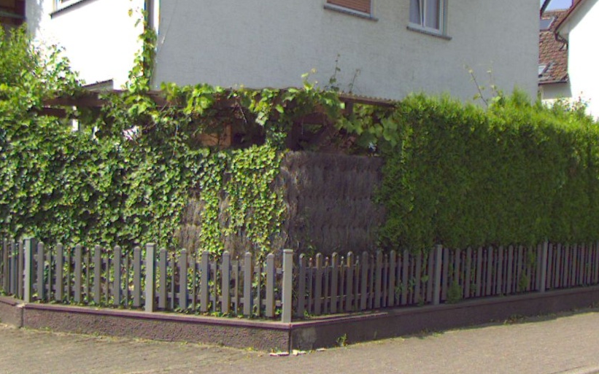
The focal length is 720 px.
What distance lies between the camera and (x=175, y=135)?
775 centimetres

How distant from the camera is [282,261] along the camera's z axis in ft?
22.6

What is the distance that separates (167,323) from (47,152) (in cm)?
245

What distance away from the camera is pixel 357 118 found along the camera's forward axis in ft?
25.8

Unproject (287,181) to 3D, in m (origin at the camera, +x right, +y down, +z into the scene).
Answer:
(-0.12, -0.05, 7.19)

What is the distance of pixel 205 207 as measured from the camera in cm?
746

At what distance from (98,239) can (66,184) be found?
0.70 m

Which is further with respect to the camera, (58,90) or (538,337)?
(58,90)

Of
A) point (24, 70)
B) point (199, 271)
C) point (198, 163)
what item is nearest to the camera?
point (199, 271)

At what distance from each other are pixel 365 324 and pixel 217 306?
1.56 metres

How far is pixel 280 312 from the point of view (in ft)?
22.8

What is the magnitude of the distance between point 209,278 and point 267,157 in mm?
1327

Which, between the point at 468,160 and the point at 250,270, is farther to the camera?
the point at 468,160

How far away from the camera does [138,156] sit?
26.5 ft

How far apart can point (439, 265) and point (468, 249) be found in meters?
0.68

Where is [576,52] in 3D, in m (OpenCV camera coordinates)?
(8.29, -3.90, 22.52)

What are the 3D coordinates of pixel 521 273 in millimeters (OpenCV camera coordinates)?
(2870, 1086, 9606)

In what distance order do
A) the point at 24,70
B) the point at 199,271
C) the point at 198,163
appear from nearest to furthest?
the point at 199,271
the point at 198,163
the point at 24,70

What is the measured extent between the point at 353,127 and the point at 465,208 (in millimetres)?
1952

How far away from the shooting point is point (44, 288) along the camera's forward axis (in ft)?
24.8

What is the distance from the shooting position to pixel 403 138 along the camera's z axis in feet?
26.1

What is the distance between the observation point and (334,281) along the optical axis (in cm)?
767

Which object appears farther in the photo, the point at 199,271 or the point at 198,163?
the point at 198,163
